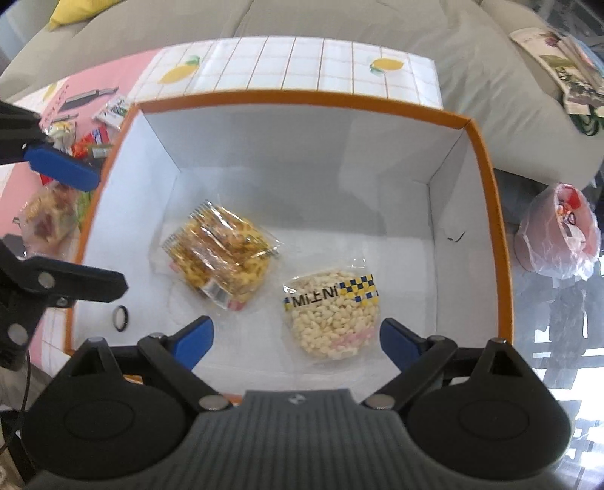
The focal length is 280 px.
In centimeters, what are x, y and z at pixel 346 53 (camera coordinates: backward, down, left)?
(-36.6, -32.3, -7.8)

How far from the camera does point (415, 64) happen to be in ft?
1.195

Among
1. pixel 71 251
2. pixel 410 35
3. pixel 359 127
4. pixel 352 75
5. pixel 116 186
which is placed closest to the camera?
pixel 116 186

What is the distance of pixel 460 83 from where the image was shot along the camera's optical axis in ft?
1.384

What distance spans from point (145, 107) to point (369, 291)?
25.6cm

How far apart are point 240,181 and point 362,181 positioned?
0.430ft

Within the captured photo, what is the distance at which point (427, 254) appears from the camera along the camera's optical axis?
10.64 inches

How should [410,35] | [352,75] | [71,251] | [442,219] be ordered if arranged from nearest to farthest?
[442,219] < [71,251] < [352,75] < [410,35]

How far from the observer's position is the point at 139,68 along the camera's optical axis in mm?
378

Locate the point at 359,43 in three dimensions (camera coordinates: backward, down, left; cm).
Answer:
(-37.9, -36.5, -10.7)

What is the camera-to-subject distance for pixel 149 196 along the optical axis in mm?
247

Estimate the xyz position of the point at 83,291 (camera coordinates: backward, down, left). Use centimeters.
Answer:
(-9.6, 1.6, 9.3)

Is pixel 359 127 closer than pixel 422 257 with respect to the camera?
Yes

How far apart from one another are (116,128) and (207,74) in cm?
16.2

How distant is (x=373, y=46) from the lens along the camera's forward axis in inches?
14.74

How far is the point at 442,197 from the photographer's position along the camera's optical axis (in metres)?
0.250

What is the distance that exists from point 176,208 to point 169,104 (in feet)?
0.399

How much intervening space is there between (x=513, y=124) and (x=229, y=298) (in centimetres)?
67.4

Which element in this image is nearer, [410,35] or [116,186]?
[116,186]

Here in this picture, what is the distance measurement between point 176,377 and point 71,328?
152 mm

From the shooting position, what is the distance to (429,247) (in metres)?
0.272

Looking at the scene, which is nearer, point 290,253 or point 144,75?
point 290,253

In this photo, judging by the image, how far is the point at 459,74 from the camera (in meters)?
0.408
